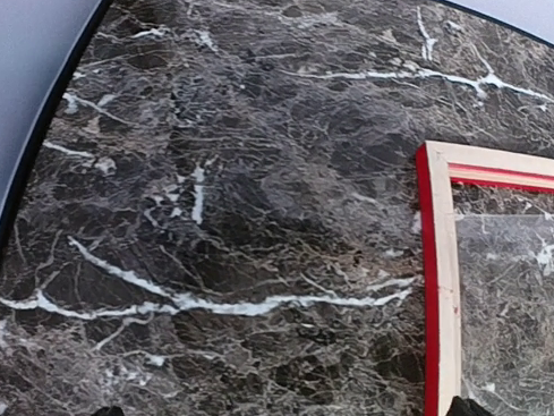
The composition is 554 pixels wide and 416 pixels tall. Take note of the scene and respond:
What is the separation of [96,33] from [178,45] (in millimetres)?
80

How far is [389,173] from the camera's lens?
0.264 metres

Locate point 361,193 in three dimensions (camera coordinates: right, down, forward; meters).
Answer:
(0.057, -0.010, 0.258)

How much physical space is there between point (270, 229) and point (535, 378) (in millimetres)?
224

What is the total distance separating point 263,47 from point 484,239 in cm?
22.3

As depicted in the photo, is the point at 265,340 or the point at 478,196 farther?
the point at 478,196

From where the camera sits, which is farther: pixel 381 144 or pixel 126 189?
pixel 381 144

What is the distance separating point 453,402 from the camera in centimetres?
8.7

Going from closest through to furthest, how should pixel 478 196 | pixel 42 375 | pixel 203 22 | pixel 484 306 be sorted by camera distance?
1. pixel 42 375
2. pixel 484 306
3. pixel 478 196
4. pixel 203 22

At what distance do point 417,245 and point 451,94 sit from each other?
0.136 m

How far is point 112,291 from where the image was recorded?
22.6 cm

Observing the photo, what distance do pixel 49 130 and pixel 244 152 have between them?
0.504 feet

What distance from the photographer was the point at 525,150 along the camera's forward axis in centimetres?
28.1

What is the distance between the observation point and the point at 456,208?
260mm

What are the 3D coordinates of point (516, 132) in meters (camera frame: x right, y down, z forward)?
(0.204, -0.067, 0.286)

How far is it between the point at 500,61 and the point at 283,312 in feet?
0.994

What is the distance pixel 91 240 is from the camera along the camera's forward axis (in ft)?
0.773

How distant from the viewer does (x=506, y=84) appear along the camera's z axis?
30.3 centimetres

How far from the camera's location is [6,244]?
231 mm

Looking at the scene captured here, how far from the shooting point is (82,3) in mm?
323

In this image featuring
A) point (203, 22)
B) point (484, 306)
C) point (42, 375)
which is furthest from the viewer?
point (203, 22)

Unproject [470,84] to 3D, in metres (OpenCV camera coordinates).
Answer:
(0.167, -0.108, 0.298)

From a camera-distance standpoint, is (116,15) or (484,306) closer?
(484,306)
